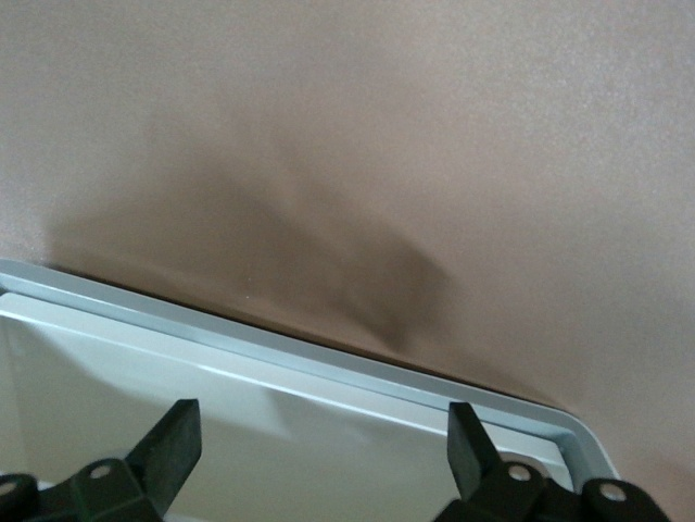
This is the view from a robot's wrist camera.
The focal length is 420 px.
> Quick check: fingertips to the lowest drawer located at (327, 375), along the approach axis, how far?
1.9 centimetres
